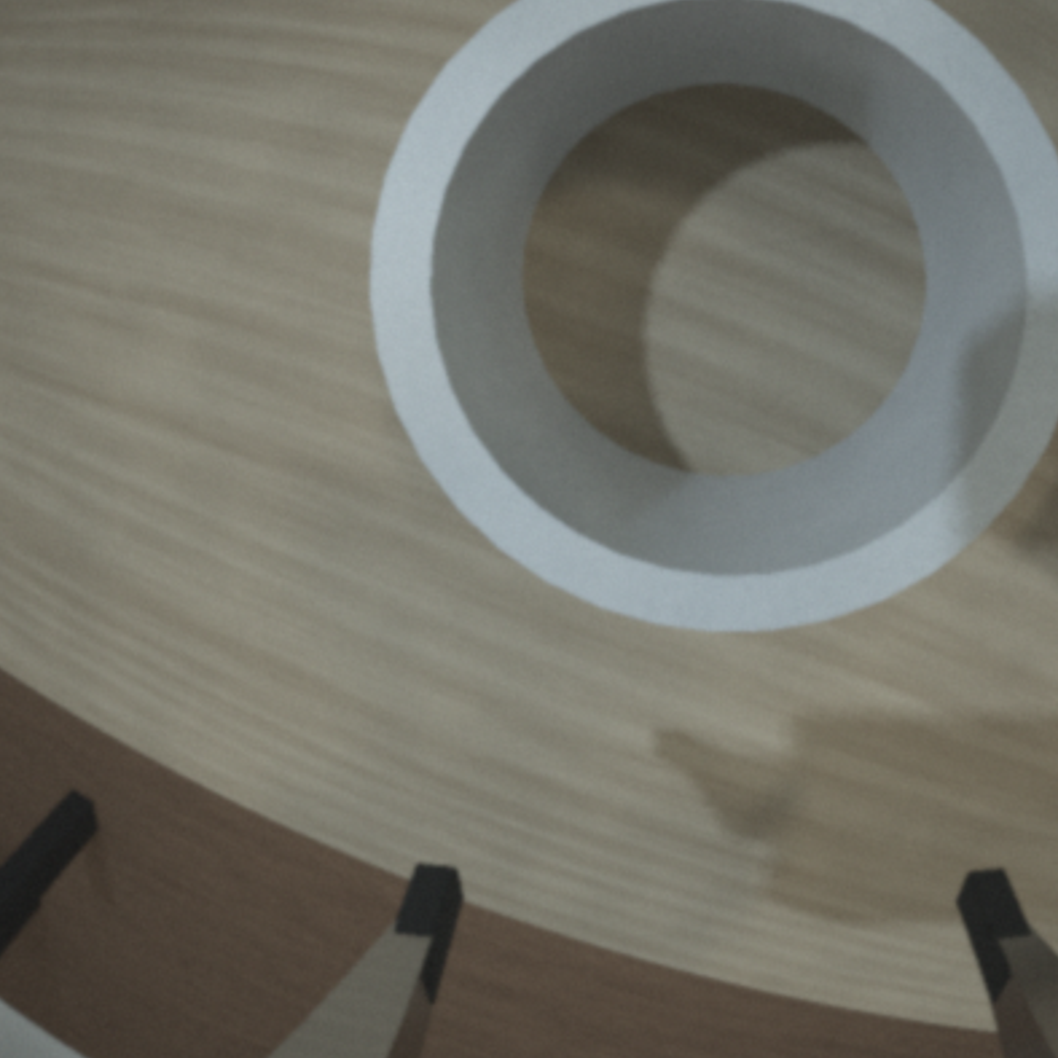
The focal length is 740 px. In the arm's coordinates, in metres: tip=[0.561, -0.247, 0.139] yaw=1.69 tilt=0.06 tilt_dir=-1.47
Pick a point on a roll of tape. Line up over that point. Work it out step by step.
Roll of tape: pixel (804, 511)
Going straight down, the gripper lands at: (720, 680)
Error right in the picture ≈ 0.010 m
Error up in the picture ≈ 0.049 m
Picture right, in the arm's axes = (cos(yaw), sin(yaw)) = (cos(1.69), sin(1.69)) = (-0.119, 0.993)
Picture up, in the arm's axes = (-sin(yaw), cos(yaw)) = (-0.993, -0.119)
Move = error right · picture right + error up · picture up = 0.010 · (-0.119, 0.993) + 0.049 · (-0.993, -0.119) = (-0.050, 0.004) m
Target = tip + move = (0.561, -0.247) + (-0.050, 0.004) = (0.511, -0.243) m
Length of the move = √((-0.050)² + 0.004²) = 0.050 m
Lined up before moving (within 0.02 m)? 0.050 ≥ 0.02, so no
